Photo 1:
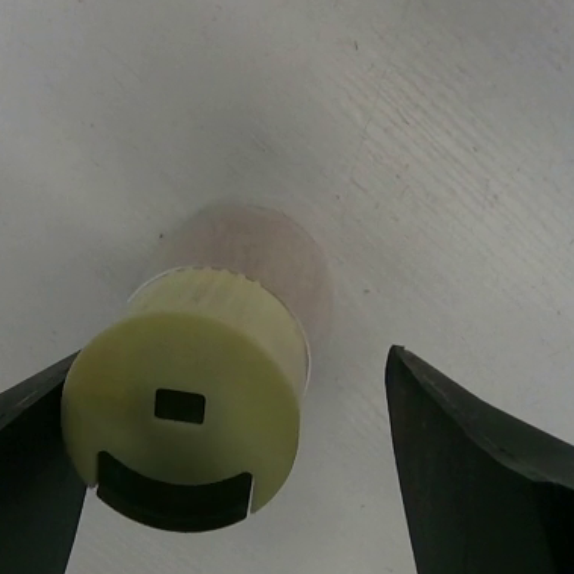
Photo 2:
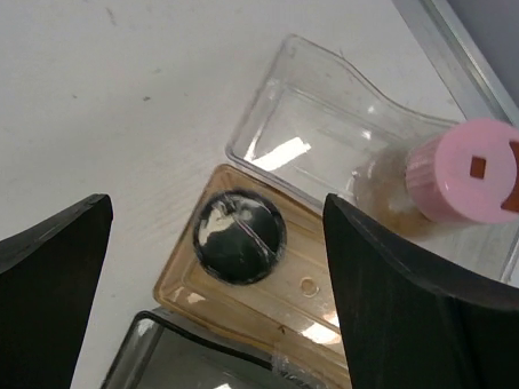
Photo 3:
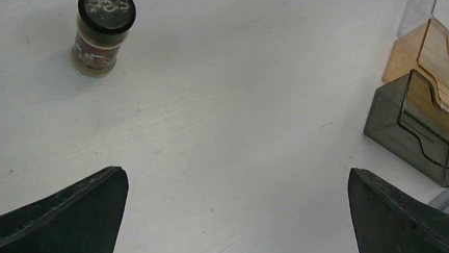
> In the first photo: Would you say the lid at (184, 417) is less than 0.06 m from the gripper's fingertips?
yes
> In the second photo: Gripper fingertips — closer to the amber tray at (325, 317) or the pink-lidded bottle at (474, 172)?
pink-lidded bottle
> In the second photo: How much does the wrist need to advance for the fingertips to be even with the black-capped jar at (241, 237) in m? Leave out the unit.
0.012
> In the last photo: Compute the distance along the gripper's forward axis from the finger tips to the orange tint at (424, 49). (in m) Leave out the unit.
0.325
